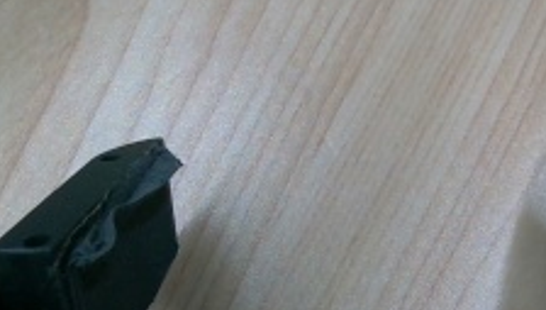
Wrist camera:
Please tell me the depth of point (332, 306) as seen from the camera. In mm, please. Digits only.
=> 94
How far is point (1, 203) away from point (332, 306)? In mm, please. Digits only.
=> 68
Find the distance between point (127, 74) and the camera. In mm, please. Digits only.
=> 123
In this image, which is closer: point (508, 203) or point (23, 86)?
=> point (508, 203)
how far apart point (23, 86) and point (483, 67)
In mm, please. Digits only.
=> 102
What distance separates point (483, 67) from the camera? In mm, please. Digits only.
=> 115
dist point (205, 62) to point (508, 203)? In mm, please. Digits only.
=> 72
